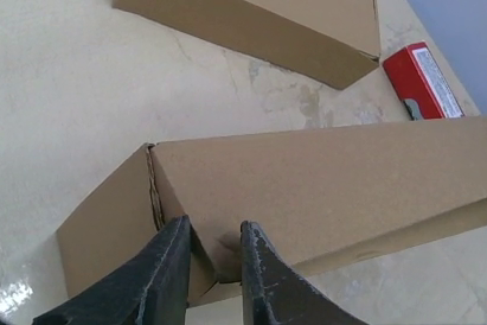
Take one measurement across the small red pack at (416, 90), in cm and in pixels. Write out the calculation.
Physical span ≈ 5.5 cm
Edges: (400, 99), (443, 76)
Span in pixels = √((443 - 400)² + (99 - 76)²) = 49 px
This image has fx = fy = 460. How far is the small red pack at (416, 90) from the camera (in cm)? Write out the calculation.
Distance from the camera = focal length × physical span / span in pixels = 460 × 5.5 / 49 = 51.6 cm
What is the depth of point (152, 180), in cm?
17.1
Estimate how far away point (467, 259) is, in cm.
51.9
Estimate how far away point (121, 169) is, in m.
0.197
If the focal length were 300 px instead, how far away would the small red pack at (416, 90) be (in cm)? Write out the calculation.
Distance from the camera = focal length × physical span / span in pixels = 300 × 5.5 / 49 = 33.7 cm
